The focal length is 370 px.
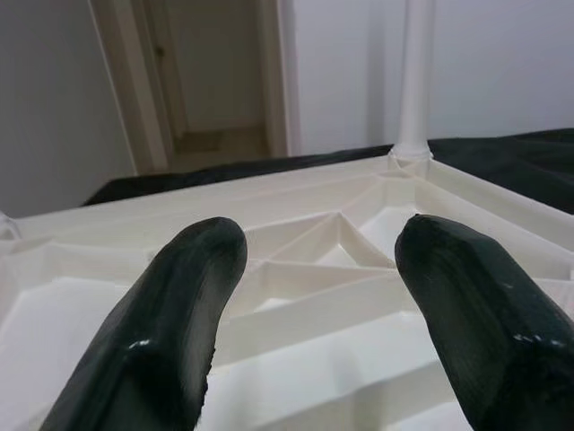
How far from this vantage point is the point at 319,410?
0.600 feet

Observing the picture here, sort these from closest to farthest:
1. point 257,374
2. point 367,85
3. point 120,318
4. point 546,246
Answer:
point 120,318
point 257,374
point 546,246
point 367,85

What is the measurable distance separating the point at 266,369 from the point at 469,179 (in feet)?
0.91

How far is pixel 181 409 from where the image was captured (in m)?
0.06

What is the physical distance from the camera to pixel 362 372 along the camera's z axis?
0.663ft

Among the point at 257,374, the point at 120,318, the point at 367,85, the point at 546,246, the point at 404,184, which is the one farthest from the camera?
the point at 367,85

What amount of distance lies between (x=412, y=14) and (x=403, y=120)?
4.38 inches

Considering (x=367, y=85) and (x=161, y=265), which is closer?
(x=161, y=265)

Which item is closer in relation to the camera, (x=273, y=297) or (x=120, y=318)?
(x=120, y=318)

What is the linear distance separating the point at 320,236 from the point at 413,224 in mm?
232

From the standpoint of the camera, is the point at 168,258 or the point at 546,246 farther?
the point at 546,246

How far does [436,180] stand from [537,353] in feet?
1.20

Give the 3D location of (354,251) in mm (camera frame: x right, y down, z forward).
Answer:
(54, 32, 317)

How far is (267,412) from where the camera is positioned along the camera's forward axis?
18.4cm

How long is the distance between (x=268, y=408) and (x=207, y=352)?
133mm

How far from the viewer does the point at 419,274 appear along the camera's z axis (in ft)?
0.29

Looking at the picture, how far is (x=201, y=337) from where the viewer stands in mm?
69

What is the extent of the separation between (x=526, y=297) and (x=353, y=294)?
0.18 m

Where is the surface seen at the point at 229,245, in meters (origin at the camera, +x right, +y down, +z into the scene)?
(-0.016, 0.008, 0.090)

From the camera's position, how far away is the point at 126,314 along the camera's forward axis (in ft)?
0.20

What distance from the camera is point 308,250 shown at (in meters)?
0.32

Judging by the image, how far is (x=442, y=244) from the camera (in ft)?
0.25

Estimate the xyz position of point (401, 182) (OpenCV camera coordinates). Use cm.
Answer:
(11.9, -3.5, 40.1)
